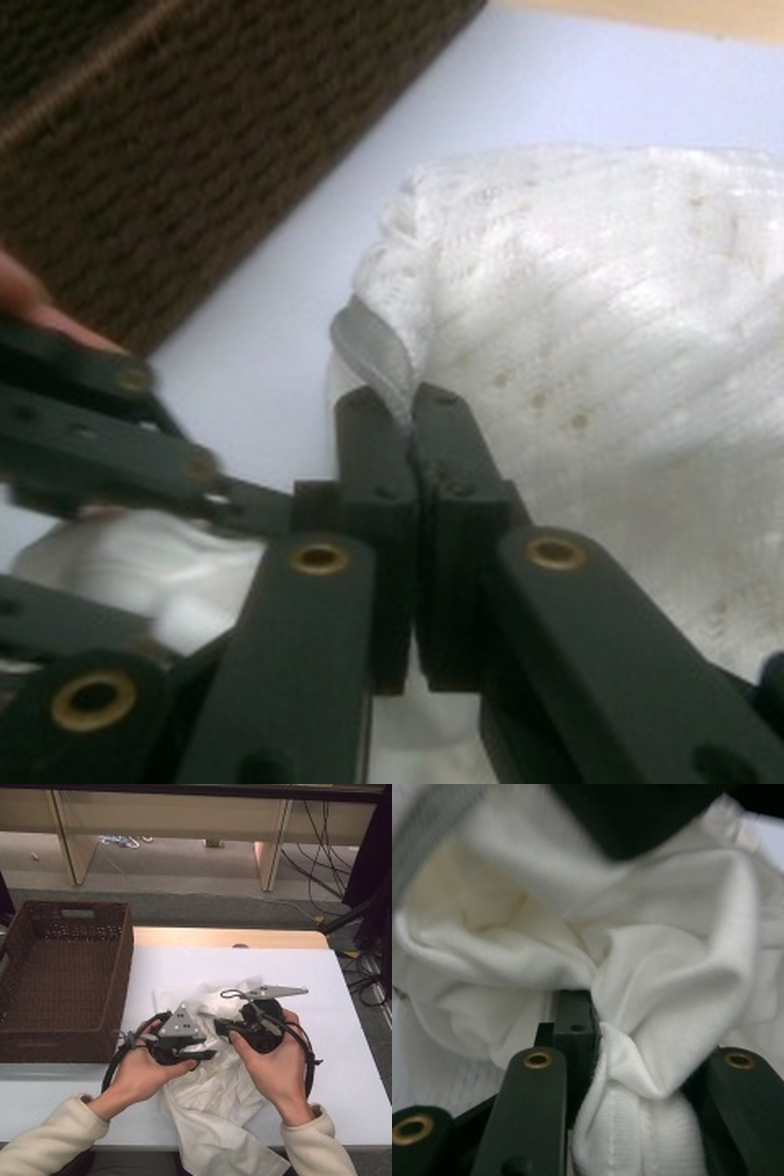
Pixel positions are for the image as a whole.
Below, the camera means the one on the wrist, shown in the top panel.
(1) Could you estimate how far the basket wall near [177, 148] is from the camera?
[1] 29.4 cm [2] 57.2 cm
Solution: [1]
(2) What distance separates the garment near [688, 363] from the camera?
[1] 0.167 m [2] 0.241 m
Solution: [1]
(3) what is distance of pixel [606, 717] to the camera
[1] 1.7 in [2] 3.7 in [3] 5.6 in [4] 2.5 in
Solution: [4]
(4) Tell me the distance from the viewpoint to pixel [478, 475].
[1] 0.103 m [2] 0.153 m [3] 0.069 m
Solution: [1]
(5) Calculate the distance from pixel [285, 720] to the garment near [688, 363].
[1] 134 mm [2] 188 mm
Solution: [1]
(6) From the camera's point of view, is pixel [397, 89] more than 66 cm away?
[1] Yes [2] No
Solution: [2]
